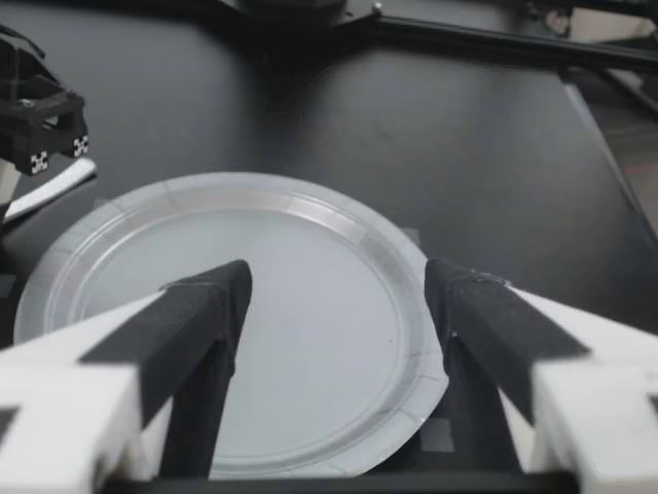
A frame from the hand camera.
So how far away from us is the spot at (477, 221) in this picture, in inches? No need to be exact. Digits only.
20
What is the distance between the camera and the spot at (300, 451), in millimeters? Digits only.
349
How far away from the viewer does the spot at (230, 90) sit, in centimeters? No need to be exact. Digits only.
59
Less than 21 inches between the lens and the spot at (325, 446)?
Yes
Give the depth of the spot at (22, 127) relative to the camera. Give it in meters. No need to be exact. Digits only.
0.34
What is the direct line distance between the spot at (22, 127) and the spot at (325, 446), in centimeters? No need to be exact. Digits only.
23
